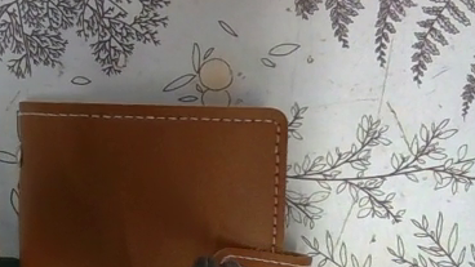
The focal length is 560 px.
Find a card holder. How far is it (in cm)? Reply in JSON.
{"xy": [152, 179], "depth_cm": 15.9}
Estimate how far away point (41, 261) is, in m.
0.168
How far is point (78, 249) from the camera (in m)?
0.165
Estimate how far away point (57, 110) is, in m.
0.161
